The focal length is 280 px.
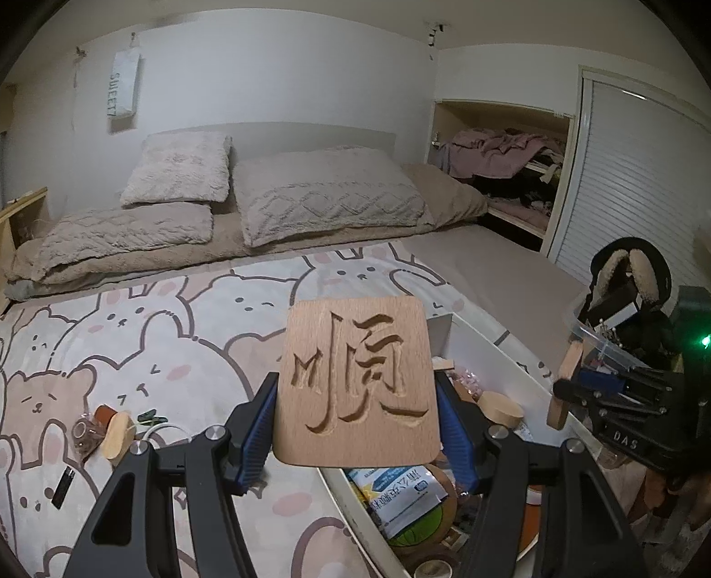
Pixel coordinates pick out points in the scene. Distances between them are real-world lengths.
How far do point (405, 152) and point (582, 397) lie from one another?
1.46m

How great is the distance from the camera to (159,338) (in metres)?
0.44

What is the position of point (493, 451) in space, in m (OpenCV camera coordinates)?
(0.041, 0.047, 0.064)

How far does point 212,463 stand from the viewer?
57 millimetres

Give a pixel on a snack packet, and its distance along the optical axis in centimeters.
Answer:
(402, 494), 19.5 centimeters

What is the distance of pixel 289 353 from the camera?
0.361 ft

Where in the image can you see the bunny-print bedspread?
[152, 335]

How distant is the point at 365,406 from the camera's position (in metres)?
0.10

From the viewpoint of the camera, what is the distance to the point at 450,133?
1.36 m

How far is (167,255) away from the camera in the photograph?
0.66 metres

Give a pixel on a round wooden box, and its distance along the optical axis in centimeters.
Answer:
[500,405], 29.2 centimeters

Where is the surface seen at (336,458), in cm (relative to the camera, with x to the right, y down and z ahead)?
(-0.7, 5.8, 8.3)

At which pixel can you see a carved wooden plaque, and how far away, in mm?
(356, 384), 101 mm

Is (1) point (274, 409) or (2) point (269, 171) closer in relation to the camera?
(1) point (274, 409)

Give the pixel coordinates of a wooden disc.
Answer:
[115, 435]

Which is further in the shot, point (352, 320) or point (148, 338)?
point (148, 338)

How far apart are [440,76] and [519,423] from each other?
5.295 ft

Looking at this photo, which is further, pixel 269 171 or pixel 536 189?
pixel 536 189

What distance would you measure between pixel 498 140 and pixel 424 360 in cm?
135.1

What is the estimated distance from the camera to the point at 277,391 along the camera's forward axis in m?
0.10

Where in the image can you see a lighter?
(64, 483)

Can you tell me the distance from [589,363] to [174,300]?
2.651ft

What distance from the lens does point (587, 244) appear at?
764mm
